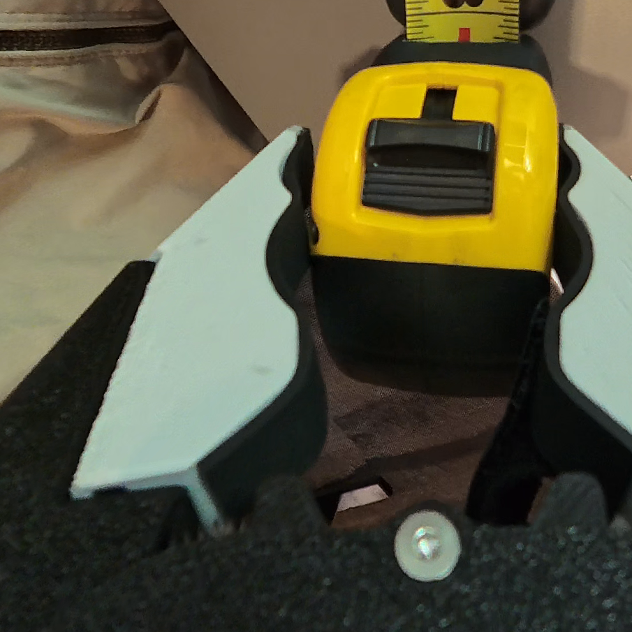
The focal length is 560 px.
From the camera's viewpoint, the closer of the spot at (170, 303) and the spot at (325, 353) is the spot at (170, 303).
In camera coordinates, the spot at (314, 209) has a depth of 0.108 metres.
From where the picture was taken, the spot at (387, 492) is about 2.128 metres away.
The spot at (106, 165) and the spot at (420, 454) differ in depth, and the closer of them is the spot at (106, 165).
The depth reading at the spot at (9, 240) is 0.236 metres.
